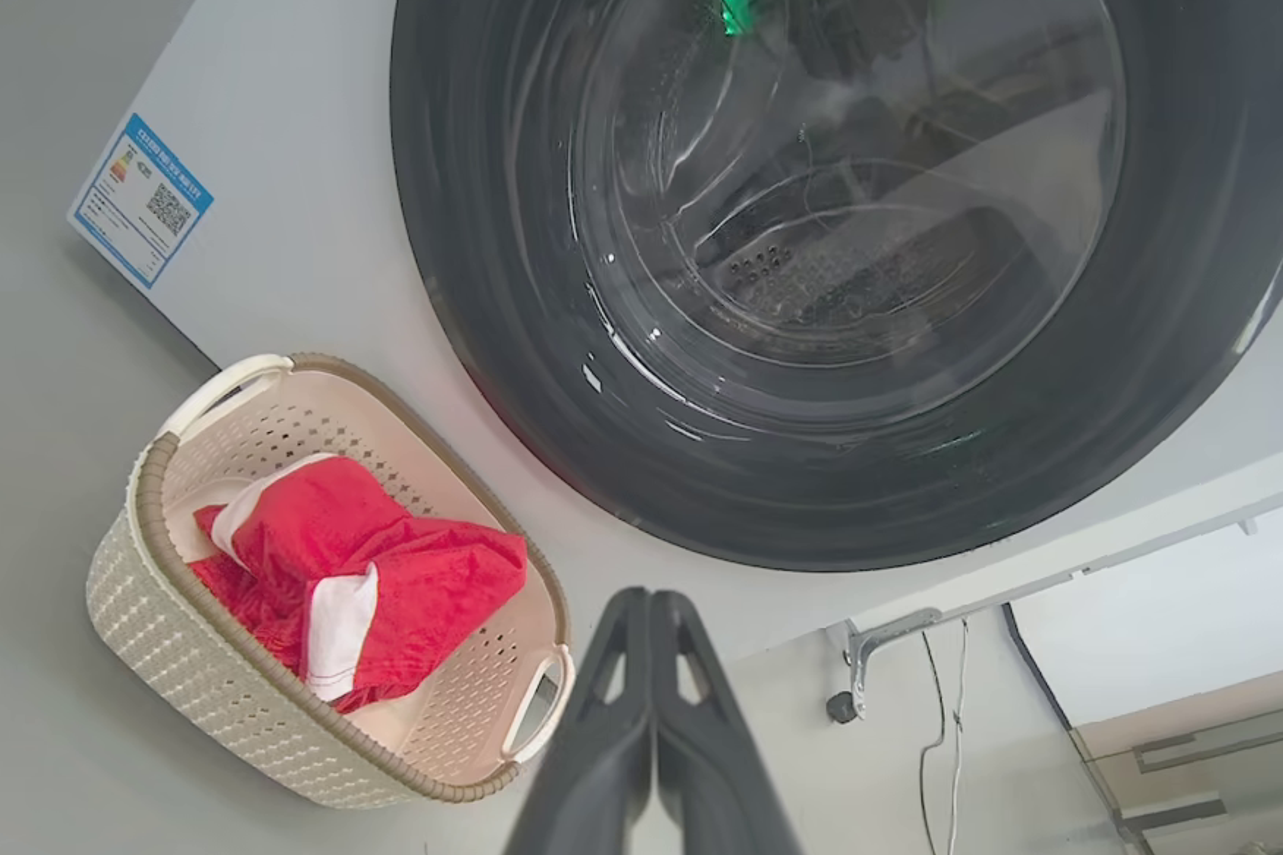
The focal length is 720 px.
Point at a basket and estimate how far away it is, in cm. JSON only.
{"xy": [426, 745], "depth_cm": 46.7}
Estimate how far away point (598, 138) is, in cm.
40.3
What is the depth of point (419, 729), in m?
0.479
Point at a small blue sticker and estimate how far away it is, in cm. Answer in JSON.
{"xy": [147, 201], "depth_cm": 44.8}
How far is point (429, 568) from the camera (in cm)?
42.4
